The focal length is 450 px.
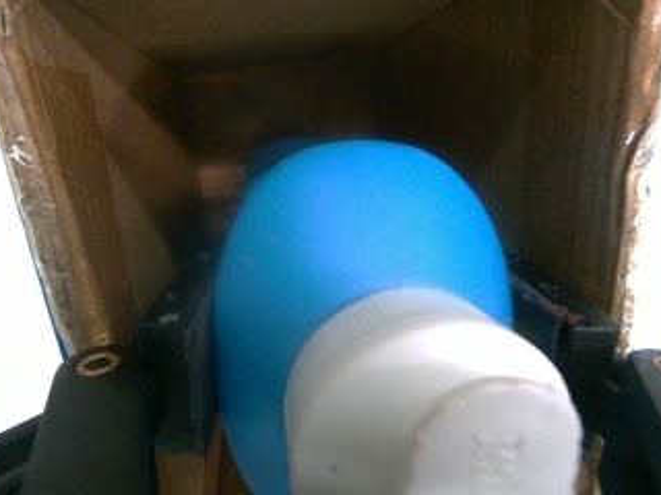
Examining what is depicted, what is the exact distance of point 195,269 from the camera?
8.6 centimetres

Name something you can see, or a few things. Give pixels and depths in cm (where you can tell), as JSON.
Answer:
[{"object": "white cap", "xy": [422, 403]}, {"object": "round blue bottle", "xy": [360, 248], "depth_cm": 7.0}]

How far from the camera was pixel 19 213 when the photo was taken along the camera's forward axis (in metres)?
0.061

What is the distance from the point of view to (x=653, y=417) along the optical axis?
61 millimetres

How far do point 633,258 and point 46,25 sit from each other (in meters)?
0.106

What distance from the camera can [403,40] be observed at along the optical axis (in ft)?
0.566

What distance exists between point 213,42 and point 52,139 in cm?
9.0

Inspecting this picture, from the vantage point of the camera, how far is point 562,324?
0.072 m

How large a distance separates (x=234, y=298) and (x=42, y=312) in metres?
0.219

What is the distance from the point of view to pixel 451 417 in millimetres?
49

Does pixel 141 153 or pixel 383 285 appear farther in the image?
pixel 141 153

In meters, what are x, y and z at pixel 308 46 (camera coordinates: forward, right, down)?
(0.173, -0.009, -0.078)

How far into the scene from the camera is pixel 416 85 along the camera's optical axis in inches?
6.47

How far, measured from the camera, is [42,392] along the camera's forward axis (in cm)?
25.3

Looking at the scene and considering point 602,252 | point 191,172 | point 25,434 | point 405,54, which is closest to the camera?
point 25,434

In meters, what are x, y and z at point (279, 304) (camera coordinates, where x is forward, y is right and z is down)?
(0.070, -0.008, 0.009)

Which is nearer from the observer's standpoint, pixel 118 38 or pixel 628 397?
pixel 628 397

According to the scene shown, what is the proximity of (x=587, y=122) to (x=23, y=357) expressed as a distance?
286 mm
